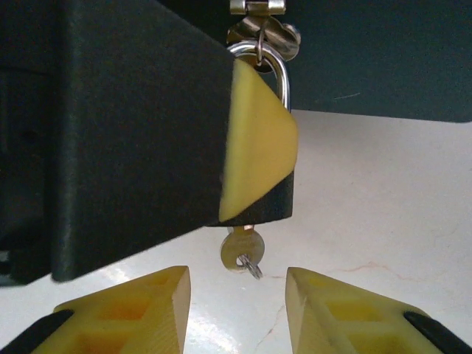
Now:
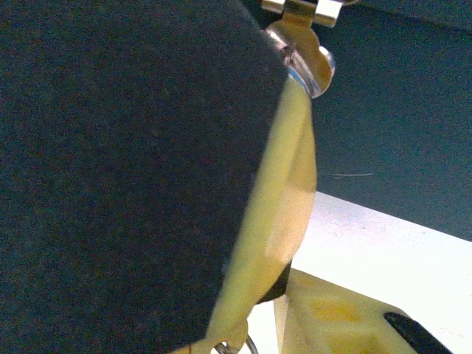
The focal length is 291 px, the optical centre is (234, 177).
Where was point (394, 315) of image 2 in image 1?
on the gripper
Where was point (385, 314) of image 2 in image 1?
on the gripper
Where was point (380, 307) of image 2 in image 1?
on the gripper
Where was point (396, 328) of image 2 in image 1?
on the gripper
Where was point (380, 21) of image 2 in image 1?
out of view
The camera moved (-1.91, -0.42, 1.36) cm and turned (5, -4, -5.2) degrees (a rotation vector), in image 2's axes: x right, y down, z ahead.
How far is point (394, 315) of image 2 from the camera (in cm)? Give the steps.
Match in image 1: it moves with the camera, so can't triangulate
Depth by eye ~ 6.3 cm
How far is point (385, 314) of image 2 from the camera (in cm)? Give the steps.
Match in image 1: it moves with the camera, so can't triangulate
Depth by eye ~ 6.3 cm
